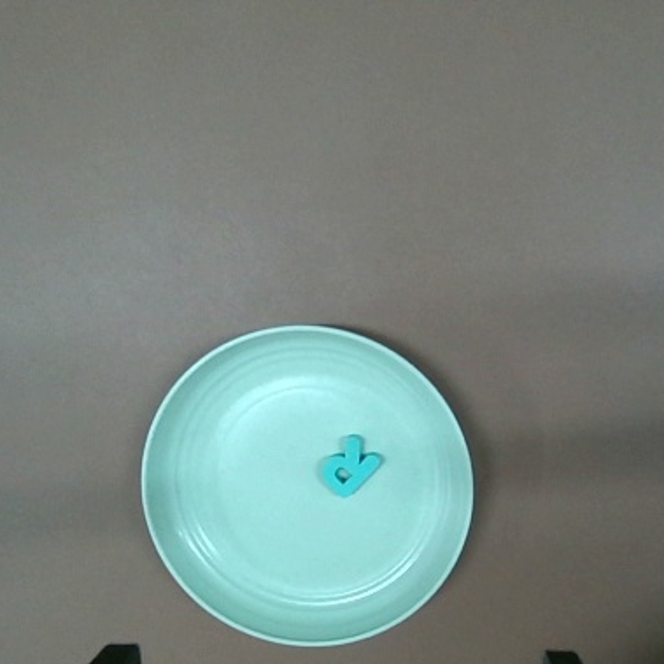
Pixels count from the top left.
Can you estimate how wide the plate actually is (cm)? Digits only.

19.9

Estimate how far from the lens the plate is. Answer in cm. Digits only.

42.6

